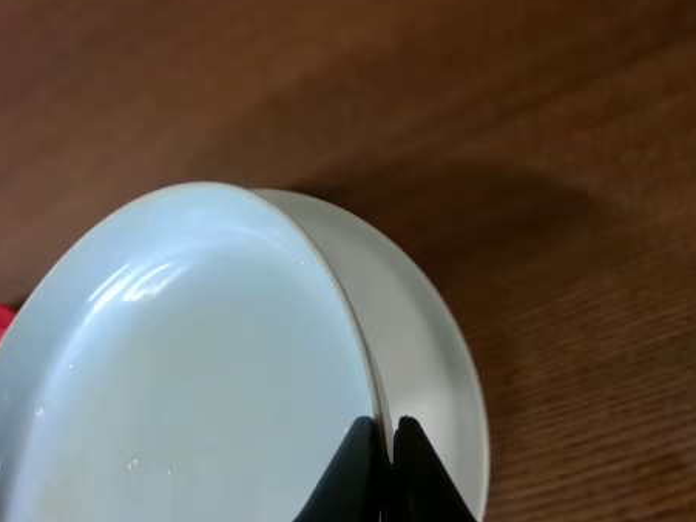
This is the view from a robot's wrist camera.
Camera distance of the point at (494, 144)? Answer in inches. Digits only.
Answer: 7.2
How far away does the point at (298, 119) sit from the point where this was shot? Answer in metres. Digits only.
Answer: 0.215
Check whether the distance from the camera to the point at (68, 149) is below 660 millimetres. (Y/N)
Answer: Y
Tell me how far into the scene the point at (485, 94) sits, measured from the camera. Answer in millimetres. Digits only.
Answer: 184
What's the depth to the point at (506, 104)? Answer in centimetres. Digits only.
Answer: 18.1
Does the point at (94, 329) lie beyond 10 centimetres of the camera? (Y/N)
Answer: Y
